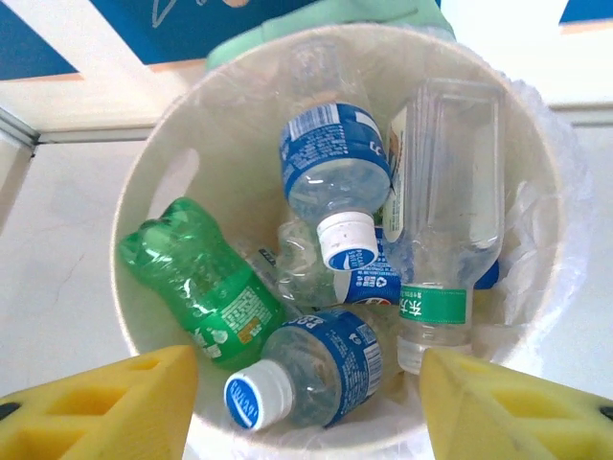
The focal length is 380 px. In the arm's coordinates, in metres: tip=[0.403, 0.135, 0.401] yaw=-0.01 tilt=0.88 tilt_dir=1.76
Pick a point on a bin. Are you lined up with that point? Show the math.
Bin: at (224, 116)
Spot straight below the gripper: (362, 375)
Gap right in the picture ≈ -0.096 m
Gap up in the picture ≈ 0.187 m
Picture right, in the arm's axes = (cos(yaw), sin(yaw)) = (cos(-0.01), sin(-0.01)) = (1.000, -0.010)
Picture up, in the arm's axes = (-sin(yaw), cos(yaw)) = (0.010, 1.000)
Move = gap right * picture right + gap up * picture up = -0.096 * (1.000, -0.010) + 0.187 * (0.010, 1.000) = (-0.094, 0.188) m
Goal = tip + move = (0.403, 0.135) + (-0.094, 0.188) = (0.309, 0.323) m
Distance to move = sqrt((-0.094)^2 + 0.188^2) = 0.210 m
Lined up (within 0.02 m)? 0.210 >= 0.02, so no
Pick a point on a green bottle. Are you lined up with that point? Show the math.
Green bottle: at (196, 278)
Spot straight below the gripper: (362, 375)
Gap right in the picture ≈ -0.098 m
Gap up in the picture ≈ 0.056 m
Picture right, in the arm's axes = (cos(yaw), sin(yaw)) = (cos(-0.01), sin(-0.01)) = (1.000, -0.010)
Picture up, in the arm's axes = (-sin(yaw), cos(yaw)) = (0.010, 1.000)
Move = gap right * picture right + gap up * picture up = -0.098 * (1.000, -0.010) + 0.056 * (0.010, 1.000) = (-0.097, 0.057) m
Goal = tip + move = (0.403, 0.135) + (-0.097, 0.057) = (0.306, 0.192) m
Distance to move = sqrt((-0.097)^2 + 0.057^2) = 0.113 m
Lined up (within 0.02 m)? 0.113 >= 0.02, so no
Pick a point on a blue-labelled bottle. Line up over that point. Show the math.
Blue-labelled bottle: at (330, 168)
Spot straight below the gripper: (362, 375)
Gap right in the picture ≈ -0.006 m
Gap up in the picture ≈ 0.102 m
Picture right, in the arm's axes = (cos(yaw), sin(yaw)) = (cos(-0.01), sin(-0.01)) = (1.000, -0.010)
Picture up, in the arm's axes = (-sin(yaw), cos(yaw)) = (0.010, 1.000)
Move = gap right * picture right + gap up * picture up = -0.006 * (1.000, -0.010) + 0.102 * (0.010, 1.000) = (-0.005, 0.102) m
Goal = tip + move = (0.403, 0.135) + (-0.005, 0.102) = (0.398, 0.237) m
Distance to move = sqrt((-0.005)^2 + 0.102^2) = 0.102 m
Lined up before the move (within 0.02 m)? 0.102 >= 0.02, so no
